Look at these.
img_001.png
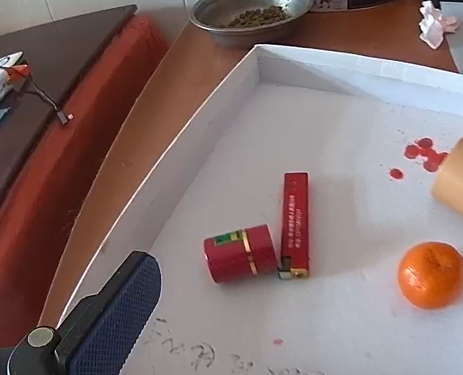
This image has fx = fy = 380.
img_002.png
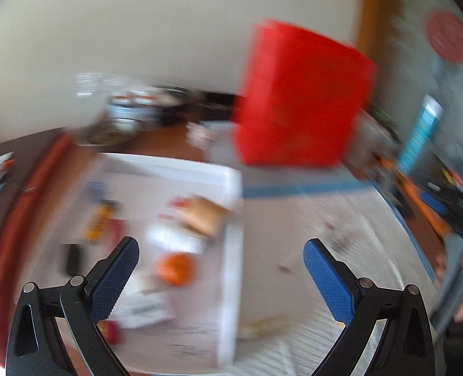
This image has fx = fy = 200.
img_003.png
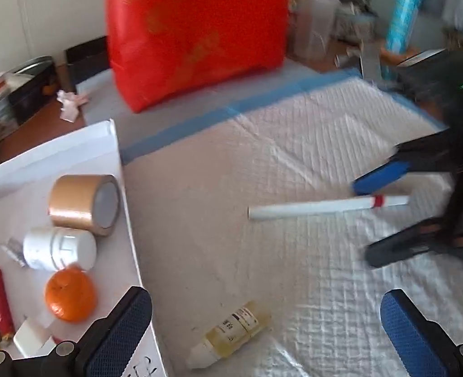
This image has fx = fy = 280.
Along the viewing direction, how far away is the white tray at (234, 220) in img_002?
Roughly 10.4 in
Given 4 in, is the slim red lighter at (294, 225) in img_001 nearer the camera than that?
No
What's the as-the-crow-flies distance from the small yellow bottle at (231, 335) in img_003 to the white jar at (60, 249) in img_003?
Roughly 5.6 in
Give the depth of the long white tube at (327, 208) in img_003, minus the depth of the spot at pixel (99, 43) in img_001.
-17.3 in
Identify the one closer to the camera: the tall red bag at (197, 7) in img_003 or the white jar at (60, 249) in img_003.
The white jar
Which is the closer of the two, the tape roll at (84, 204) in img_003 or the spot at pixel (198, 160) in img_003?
The tape roll at (84, 204) in img_003
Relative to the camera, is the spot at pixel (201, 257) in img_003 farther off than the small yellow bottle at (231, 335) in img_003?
Yes
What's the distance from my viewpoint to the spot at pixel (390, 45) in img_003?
Roughly 24.3 in
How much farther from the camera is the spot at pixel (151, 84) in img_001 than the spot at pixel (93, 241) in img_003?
7.6 in
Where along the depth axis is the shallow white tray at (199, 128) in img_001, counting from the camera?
Roughly 11.8 in
